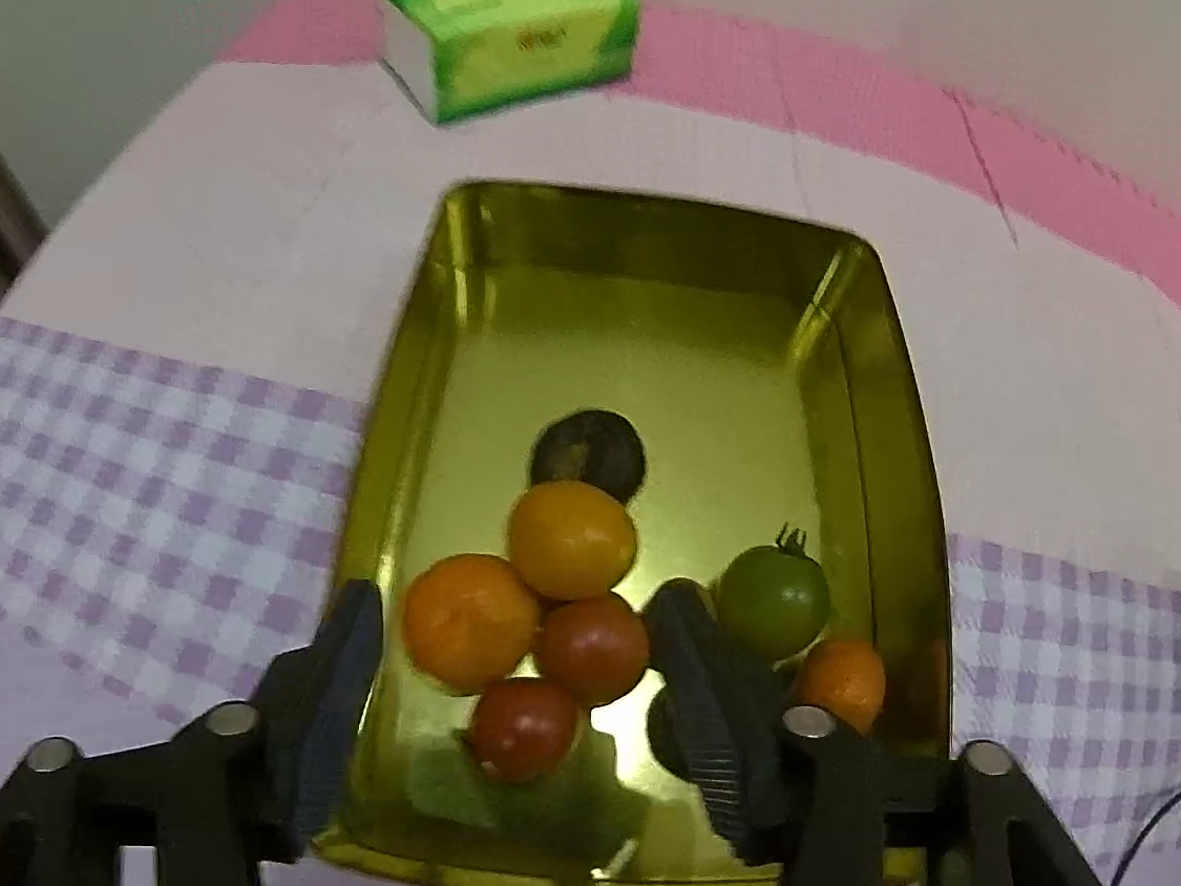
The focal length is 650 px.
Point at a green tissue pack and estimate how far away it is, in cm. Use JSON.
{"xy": [475, 39], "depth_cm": 29.5}
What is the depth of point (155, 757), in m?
0.07
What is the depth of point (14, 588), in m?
0.20
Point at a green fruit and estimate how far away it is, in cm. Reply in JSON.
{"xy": [773, 593], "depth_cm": 17.6}
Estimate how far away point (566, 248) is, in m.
0.26
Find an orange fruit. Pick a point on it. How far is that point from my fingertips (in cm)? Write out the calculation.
Where the fingertips would meet: at (516, 589), depth ≈ 13.1 cm
Orange fruit: at (568, 531), depth ≈ 17.2 cm
Ahead = object depth − fingertip depth = 17.2 − 13.1 = 4.1 cm
Right of the fingertips ≈ 1.4 cm
Down from the fingertips ≈ -0.5 cm
Distance = √(ahead² + right² + down²) = √(4.1² + 1.4² + (-0.5)²) = 4.4 cm
